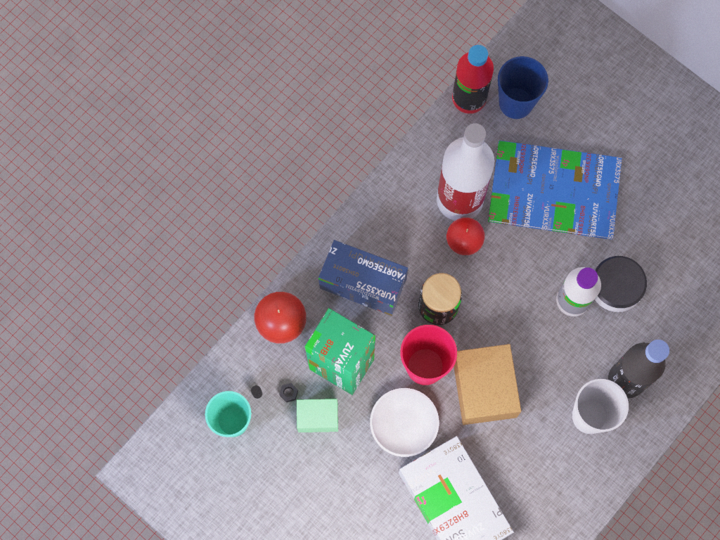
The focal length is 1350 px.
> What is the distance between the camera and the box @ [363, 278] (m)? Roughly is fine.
~2.1 meters
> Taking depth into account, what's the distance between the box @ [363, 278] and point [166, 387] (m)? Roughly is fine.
~1.0 meters
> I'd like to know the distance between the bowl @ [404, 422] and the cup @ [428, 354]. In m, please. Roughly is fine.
~0.1 meters
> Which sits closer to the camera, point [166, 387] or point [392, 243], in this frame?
point [392, 243]
